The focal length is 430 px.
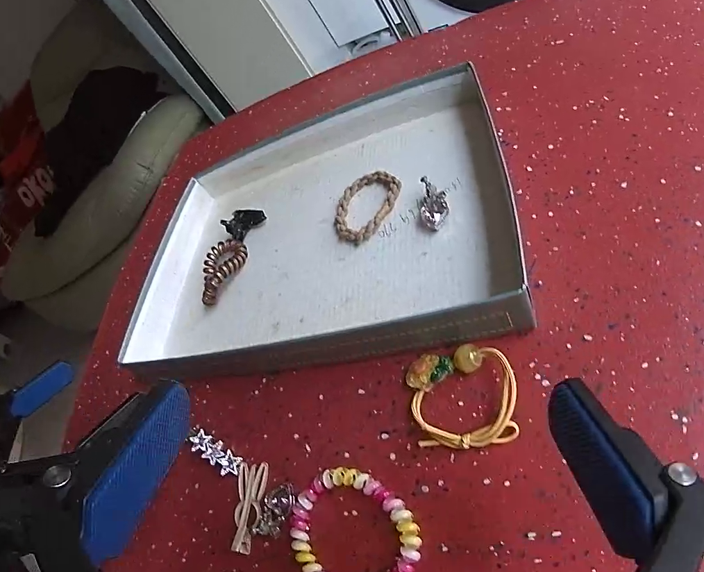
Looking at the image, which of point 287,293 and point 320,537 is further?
point 287,293

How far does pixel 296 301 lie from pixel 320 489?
12.5 centimetres

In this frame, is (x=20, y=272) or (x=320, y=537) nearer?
(x=320, y=537)

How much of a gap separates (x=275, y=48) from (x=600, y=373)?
40.87 inches

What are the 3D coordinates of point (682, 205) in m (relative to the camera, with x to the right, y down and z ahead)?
(0.180, -0.042, 0.179)

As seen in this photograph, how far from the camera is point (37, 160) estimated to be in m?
1.585

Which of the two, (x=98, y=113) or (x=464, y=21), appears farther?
(x=98, y=113)

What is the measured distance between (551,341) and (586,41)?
283mm

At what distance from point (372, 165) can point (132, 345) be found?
0.237 meters

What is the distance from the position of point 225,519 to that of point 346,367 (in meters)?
0.119

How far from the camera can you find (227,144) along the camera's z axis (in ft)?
1.673

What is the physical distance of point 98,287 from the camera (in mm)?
1191

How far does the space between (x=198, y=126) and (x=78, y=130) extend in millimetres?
420

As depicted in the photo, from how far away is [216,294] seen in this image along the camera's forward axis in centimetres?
32.9

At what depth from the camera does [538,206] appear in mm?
230

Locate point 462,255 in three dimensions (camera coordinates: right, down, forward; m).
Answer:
(0.062, -0.017, 0.234)

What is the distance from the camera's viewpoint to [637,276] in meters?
0.177

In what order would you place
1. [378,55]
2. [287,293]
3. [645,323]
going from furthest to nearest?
1. [378,55]
2. [287,293]
3. [645,323]

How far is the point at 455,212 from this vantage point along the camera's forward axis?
0.252 m

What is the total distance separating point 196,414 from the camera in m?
0.274

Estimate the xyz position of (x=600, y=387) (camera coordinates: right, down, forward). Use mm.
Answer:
(109, 46, 162)

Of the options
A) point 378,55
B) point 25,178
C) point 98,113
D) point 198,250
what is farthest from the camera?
point 25,178

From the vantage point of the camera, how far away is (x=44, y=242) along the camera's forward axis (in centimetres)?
109.7
